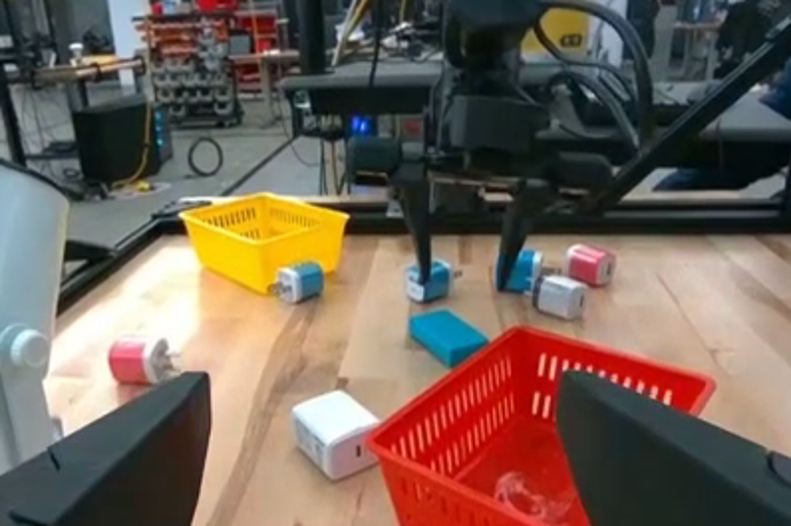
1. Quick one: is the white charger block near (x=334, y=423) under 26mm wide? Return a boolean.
false
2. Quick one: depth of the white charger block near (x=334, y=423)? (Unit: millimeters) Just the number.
362
